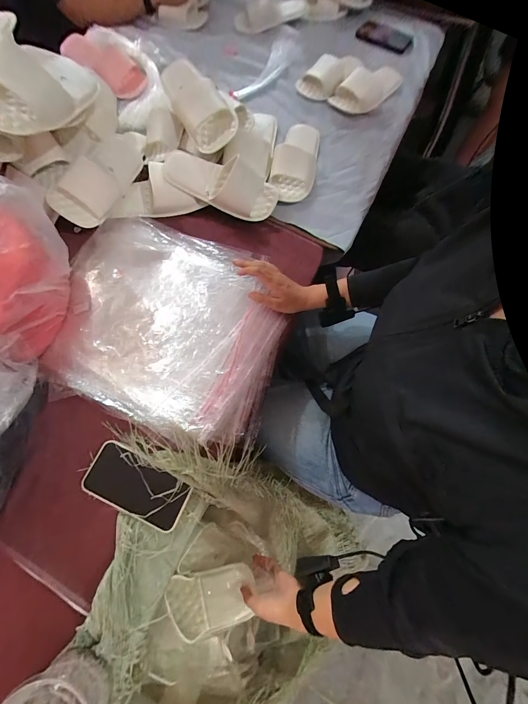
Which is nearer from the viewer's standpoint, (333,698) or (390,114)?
(390,114)

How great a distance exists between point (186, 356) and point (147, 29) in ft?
3.028

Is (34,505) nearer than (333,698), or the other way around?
(34,505)

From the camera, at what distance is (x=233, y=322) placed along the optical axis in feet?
1.713

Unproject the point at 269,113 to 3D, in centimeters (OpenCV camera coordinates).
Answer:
(1.5, -59.8, 69.9)

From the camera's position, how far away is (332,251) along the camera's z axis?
61.7cm

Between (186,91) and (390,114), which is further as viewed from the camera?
(390,114)

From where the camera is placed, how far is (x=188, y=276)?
1.810 feet

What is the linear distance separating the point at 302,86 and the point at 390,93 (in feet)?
0.779

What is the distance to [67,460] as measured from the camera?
1.550 feet

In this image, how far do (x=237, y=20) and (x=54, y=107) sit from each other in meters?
0.606

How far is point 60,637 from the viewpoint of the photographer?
37.3 cm

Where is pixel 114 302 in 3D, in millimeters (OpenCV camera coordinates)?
(-282, -93, 525)

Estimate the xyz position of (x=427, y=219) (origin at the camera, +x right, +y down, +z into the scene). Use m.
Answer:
(0.441, -0.358, 0.753)

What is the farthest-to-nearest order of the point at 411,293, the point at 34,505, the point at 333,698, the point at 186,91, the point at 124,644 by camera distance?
the point at 333,698
the point at 186,91
the point at 34,505
the point at 124,644
the point at 411,293

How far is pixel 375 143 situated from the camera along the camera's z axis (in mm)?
696

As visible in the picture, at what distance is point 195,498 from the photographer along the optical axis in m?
0.438

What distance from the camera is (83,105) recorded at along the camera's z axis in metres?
0.491

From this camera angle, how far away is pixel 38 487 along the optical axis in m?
0.449

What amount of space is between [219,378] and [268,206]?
0.398 m

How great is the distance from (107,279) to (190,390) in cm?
27.8

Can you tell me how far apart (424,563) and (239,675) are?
0.490 meters

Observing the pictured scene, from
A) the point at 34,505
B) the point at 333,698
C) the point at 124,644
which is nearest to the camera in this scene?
the point at 124,644
